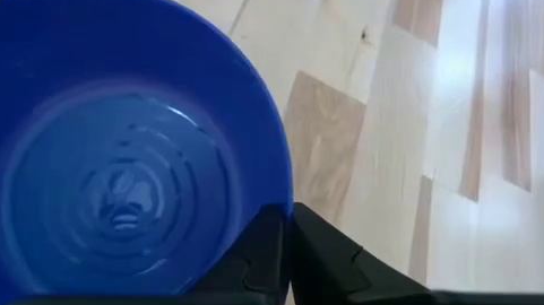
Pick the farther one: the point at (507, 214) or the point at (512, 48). the point at (512, 48)
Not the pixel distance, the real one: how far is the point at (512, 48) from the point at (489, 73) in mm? approx. 48 mm
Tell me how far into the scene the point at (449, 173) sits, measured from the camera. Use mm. approx. 232 mm
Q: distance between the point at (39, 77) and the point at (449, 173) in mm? approx. 223 mm
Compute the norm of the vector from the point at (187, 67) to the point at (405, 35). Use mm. approx. 186 mm
